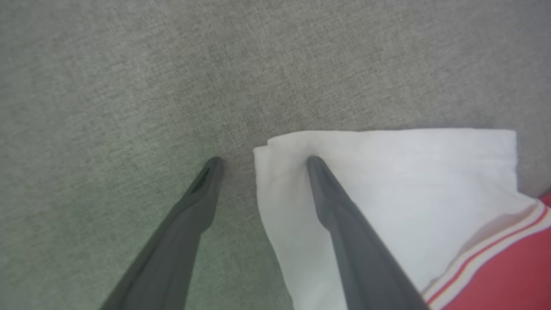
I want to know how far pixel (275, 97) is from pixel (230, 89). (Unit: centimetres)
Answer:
2.1
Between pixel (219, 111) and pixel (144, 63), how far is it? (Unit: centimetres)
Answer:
4.0
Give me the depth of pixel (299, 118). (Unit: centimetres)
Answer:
10.6
